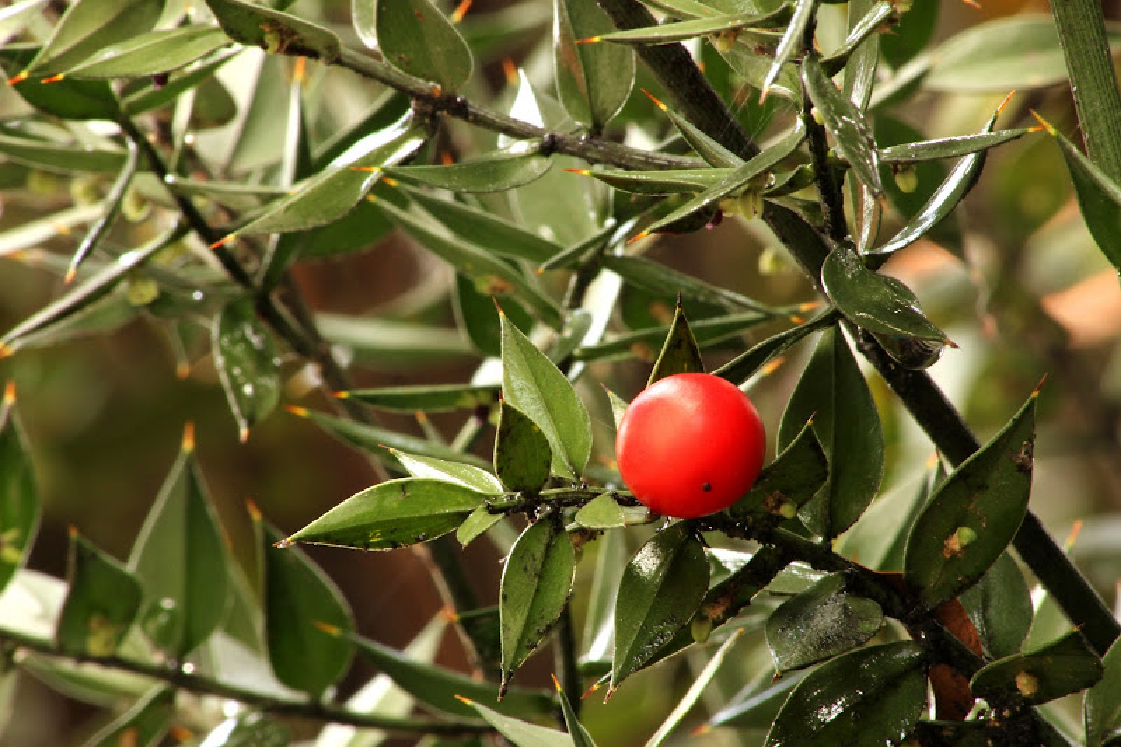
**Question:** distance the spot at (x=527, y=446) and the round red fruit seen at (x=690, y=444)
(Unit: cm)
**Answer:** ~1.4 cm

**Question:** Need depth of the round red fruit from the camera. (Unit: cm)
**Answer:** The camera is 13.2 cm from the round red fruit.

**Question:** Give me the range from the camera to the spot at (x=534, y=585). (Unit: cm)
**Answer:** Maybe 13.8 cm.

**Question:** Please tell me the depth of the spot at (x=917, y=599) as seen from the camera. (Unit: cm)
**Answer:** I'd say 15.0 cm.

